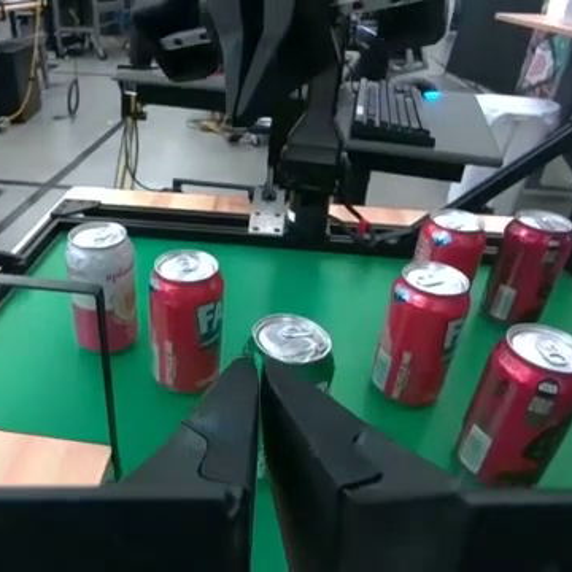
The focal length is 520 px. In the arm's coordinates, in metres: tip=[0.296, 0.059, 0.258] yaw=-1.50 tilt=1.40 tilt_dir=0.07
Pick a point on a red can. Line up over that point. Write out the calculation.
Red can: pixel (533, 390)
Going straight down, the gripper lands: below the image
Gap right in the image ≈ 0.207 m
Gap up in the image ≈ 0.180 m
Image right, in the arm's axes = (cos(yaw), sin(yaw)) = (cos(-1.50), sin(-1.50)) = (0.071, -0.997)
Image up, in the arm's axes = (-sin(yaw), cos(yaw)) = (0.997, 0.071)
Move = gap right × image right + gap up × image up = 0.207 × (0.071, -0.997) + 0.180 × (0.997, 0.071) = (0.194, -0.194) m
Target = tip + move = (0.296, 0.059) + (0.194, -0.194) = (0.490, -0.135) m
Length of the move = √(0.194² + (-0.194)²) = 0.274 m
Lined up already (within 0.02 m)? 0.274 ≥ 0.02, so no
